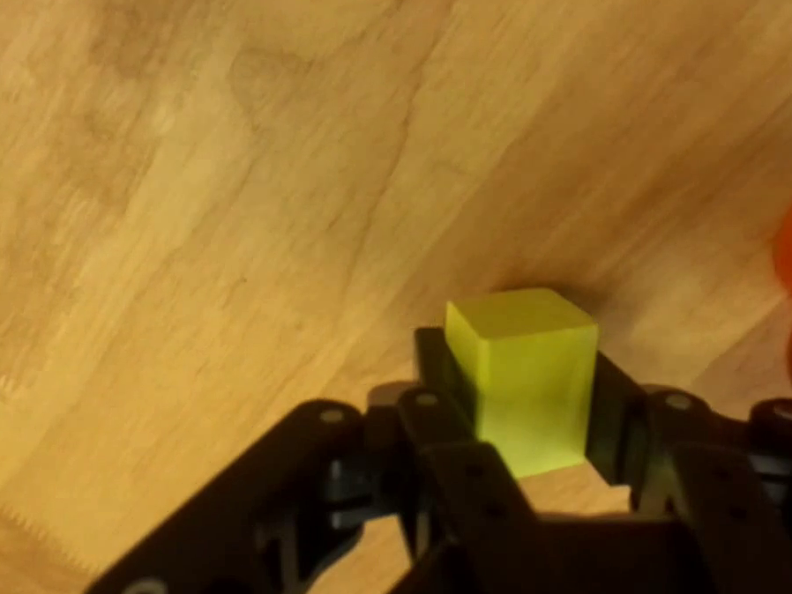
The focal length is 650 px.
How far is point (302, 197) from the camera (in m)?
0.18
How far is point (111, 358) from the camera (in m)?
0.21
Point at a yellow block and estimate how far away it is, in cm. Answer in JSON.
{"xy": [523, 336], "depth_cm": 13.9}
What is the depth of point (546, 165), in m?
0.16
